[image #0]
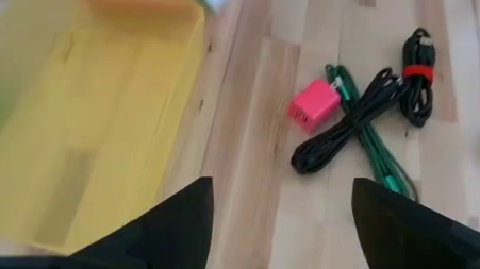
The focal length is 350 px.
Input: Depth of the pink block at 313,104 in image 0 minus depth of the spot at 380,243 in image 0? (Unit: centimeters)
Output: The pink block at 313,104 in image 0 is farther by 24.2 centimeters.
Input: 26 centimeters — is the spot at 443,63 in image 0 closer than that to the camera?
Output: Nope.
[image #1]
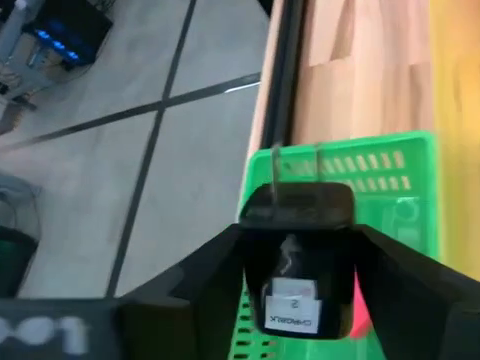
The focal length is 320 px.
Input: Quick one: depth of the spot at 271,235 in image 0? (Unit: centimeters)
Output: It's roughly 30.5 centimeters from the lens.
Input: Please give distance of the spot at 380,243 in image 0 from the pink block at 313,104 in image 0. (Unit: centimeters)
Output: roughly 25.1 centimeters
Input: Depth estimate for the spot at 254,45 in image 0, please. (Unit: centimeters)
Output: Around 40.3 centimeters.
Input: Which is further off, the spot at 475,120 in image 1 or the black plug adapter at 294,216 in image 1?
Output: The spot at 475,120 in image 1 is deeper.
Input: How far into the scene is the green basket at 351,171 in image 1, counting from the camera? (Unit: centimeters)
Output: Estimated at 19.9 centimeters.
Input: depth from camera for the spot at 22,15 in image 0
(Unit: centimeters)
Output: 35.1 centimeters.
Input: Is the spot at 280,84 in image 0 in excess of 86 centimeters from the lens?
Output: Nope.
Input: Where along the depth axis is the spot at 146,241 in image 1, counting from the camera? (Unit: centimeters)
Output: The camera is 163.1 centimeters from the spot at 146,241 in image 1.
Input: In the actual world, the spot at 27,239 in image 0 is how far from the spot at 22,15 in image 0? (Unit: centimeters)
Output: It's about 21.9 centimeters.
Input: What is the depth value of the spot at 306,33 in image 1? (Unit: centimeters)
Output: 32.0 centimeters from the camera.
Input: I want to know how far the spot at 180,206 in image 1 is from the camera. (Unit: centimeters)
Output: That's 159.0 centimeters.
